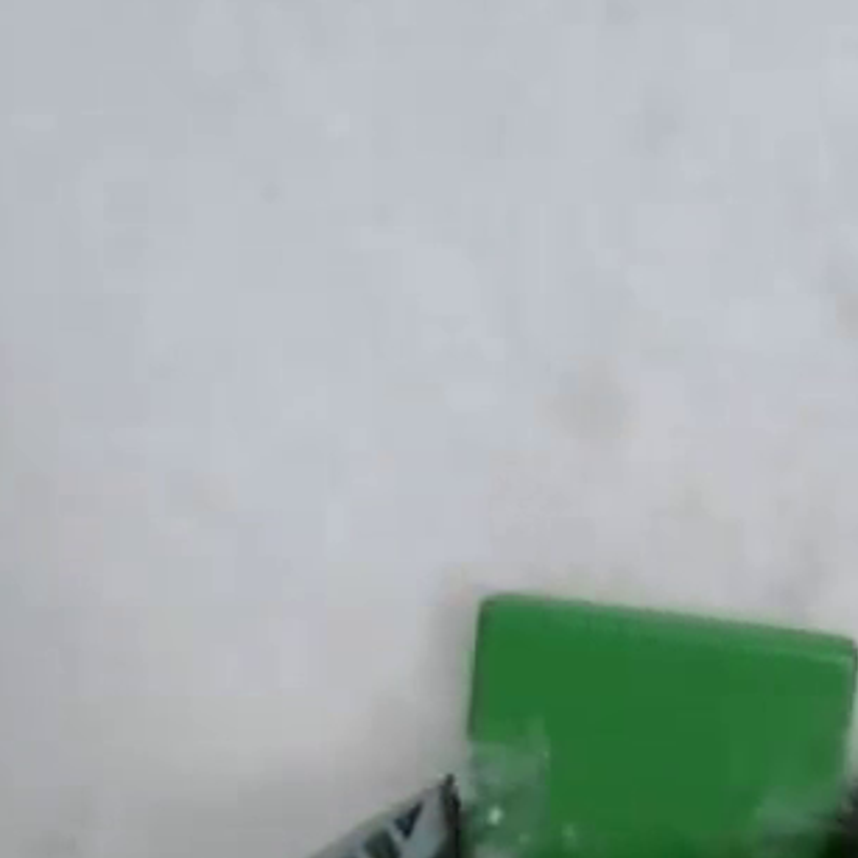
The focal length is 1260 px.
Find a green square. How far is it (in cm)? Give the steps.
Pixel: (663, 764)
Opposite edges: (465, 782), (834, 826)
Span in the image = sqrt((834 - 465)^2 + (826 - 782)^2) = 372 px
Real span ≈ 3.4 cm
Distance from the camera = focal length * real span / span in the image = 1260 * 3.4 / 372 = 11.5 cm
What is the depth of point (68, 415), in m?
0.133
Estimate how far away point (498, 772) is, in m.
0.117
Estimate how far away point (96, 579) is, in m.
0.134
